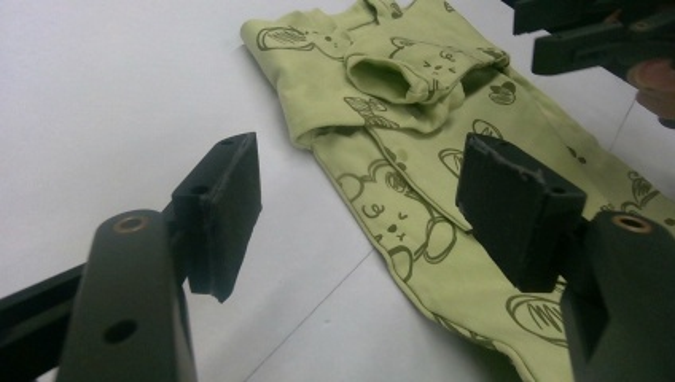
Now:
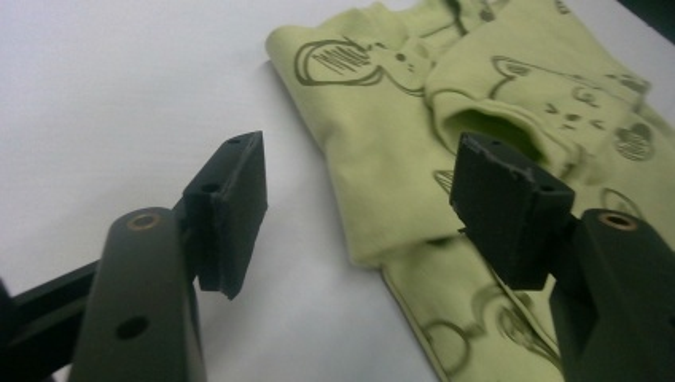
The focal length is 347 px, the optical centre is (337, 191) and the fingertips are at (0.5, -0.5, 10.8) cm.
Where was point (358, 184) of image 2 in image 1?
[294, 98]
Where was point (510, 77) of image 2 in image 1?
[400, 47]
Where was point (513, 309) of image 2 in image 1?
[395, 173]
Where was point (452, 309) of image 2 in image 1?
[354, 168]
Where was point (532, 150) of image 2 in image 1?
[406, 84]
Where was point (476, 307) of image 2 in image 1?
[371, 169]
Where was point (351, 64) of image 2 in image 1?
[292, 40]
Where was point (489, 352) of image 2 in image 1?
[375, 189]
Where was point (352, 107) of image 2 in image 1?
[290, 59]
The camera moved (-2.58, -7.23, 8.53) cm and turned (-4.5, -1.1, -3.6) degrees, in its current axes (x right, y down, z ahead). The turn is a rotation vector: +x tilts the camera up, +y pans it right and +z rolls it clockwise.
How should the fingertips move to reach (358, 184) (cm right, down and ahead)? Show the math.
Same point in image 1: (294, 98)
Lens distortion: small
With the camera's turn undone = (294, 98) rotated by (4.5, 1.1, 3.6) degrees = (307, 66)
Disparity in y = 66 - 184 = -118 px
Pixels from centre = 66 - 191 = -125 px
Depth = (focal length * move down - pixels from centre * move ahead) / disparity = (347 * (-7.23) - (-125) * 8.53) / (-118) = (-2508.81 - (-1066.25)) / (-118) = -1442.56 / (-118) = 12.2 cm
Right of the camera = (x - centre x) * depth / focal length = (358 - 337) * 12.2 / 347 = 0.7 cm
Down from the camera = (y - centre y) * depth / focal length = (184 - 191) * 12.2 / 347 = -0.2 cm
Offset = (right, down, depth) - fingertips = (0.7, -0.2, 12.2) - (0.5, -0.5, 10.8) = (0.2, 0.3, 1.4) cm
Between the fingers? maybe
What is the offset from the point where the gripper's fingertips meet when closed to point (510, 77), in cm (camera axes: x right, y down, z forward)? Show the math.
Same point in image 1: (400, 47)
Lens distortion: small
With the camera's turn undone = (400, 47) rotated by (4.5, 1.1, 3.6) degrees = (420, 18)
Disparity in x = 420 - 510 = -90 px
Pixels from centre = 420 - 337 = 83 px
Depth = (focal length * move right - pixels from centre * move ahead) / disparity = (347 * (-2.58) - 83 * 8.53) / (-90) = (-895.26 - 707.99) / (-90) = -1603.25 / (-90) = 17.8 cm
Right of the camera = (x - centre x) * depth / focal length = (510 - 337) * 17.8 / 347 = 8.9 cm
Down from the camera = (y - centre y) * depth / focal length = (77 - 191) * 17.8 / 347 = -5.8 cm
Offset = (right, down, depth) - fingertips = (8.9, -5.8, 17.8) - (0.5, -0.5, 10.8) = (8.4, -5.3, 7.0) cm
Between the fingers? no
